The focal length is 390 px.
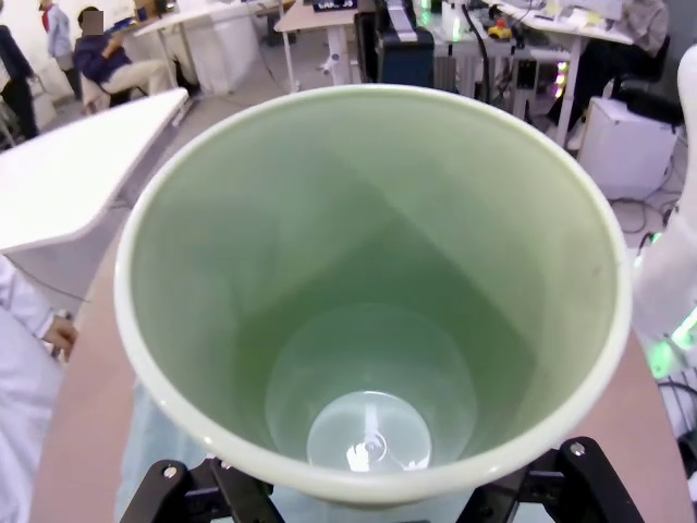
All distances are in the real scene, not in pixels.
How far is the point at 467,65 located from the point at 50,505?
1.983m

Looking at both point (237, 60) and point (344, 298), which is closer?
point (344, 298)

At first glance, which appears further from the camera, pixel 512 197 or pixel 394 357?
pixel 394 357

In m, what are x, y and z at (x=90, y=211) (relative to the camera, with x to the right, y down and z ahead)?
(-0.493, -0.133, 0.615)

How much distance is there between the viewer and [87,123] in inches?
36.66

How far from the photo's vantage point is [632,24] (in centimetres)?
162.2

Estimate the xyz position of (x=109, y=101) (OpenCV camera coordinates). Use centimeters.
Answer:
(-223.9, -165.5, 284.6)

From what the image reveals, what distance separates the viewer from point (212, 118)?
10.084 feet

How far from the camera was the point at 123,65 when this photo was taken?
2670 millimetres

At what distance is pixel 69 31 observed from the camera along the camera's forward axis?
3.307 metres

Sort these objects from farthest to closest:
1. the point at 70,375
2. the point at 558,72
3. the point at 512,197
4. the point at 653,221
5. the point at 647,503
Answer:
the point at 558,72, the point at 653,221, the point at 70,375, the point at 647,503, the point at 512,197

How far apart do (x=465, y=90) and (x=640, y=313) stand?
1549 mm

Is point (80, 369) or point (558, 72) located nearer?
point (80, 369)

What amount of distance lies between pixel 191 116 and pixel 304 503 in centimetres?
370.4

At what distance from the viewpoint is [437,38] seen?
5.062 ft

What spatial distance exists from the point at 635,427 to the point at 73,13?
590.5cm

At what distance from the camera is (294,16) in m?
1.582

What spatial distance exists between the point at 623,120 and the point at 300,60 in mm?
3553

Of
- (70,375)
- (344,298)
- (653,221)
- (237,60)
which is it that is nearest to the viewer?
(344,298)

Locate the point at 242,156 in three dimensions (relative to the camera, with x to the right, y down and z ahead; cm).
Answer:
(-3.5, -3.9, 11.4)

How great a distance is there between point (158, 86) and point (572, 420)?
371.7cm

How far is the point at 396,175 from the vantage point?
13.5 cm

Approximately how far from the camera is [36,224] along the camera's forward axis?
2.011 ft
